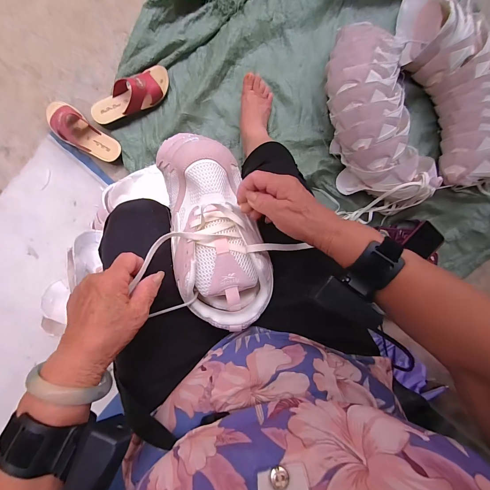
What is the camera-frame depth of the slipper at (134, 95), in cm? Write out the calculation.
Opposite edges: (90, 110), (169, 80)
Actual size parallel to the image plane ≈ 22.3 cm
Size in the image = √((169 − 90)² + (110 − 80)²) = 85 px
Focal length ≈ 260 px
Distance = focal length × actual size ÷ size in the image = 260 × 22.3 ÷ 85 = 68.2 cm
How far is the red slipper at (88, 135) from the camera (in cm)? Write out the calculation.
Opposite edges: (47, 106), (116, 160)
Actual size parallel to the image plane ≈ 23.2 cm
Size in the image = √((116 − 47)² + (160 − 106)²) = 88 px
Distance = focal length × actual size ÷ size in the image = 260 × 23.2 ÷ 88 = 68.5 cm
